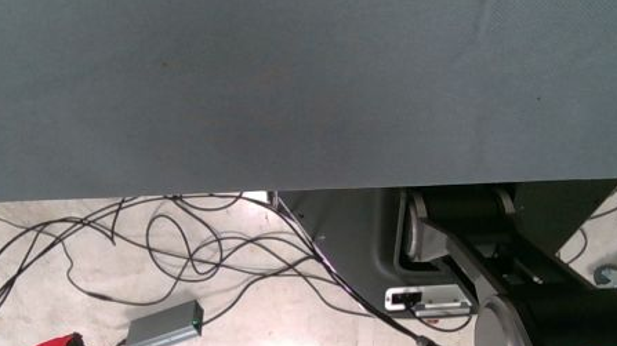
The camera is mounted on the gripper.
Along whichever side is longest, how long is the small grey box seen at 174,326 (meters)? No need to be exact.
0.22
